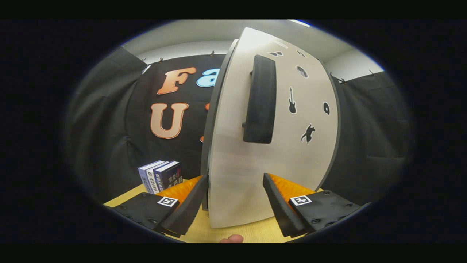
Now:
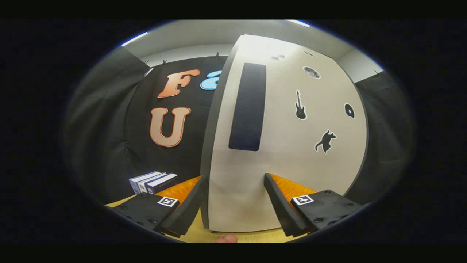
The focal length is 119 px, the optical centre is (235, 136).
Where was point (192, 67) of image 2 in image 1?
[188, 65]
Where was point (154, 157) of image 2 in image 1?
[155, 149]
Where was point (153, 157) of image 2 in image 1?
[153, 149]
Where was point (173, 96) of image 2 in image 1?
[171, 92]
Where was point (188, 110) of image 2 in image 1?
[186, 105]
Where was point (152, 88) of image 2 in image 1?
[150, 85]
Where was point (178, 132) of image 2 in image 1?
[177, 125]
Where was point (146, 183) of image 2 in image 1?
[154, 169]
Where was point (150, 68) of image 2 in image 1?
[147, 65]
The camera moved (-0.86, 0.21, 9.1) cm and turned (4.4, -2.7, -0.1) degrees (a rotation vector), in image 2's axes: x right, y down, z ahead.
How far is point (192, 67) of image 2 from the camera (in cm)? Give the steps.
Same point in image 1: (188, 65)
Lens distortion: too large to triangulate
Depth ≈ 76.0 cm
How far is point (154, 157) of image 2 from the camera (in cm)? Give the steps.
Same point in image 1: (155, 149)
Lens distortion: too large to triangulate
Depth ≈ 69.0 cm
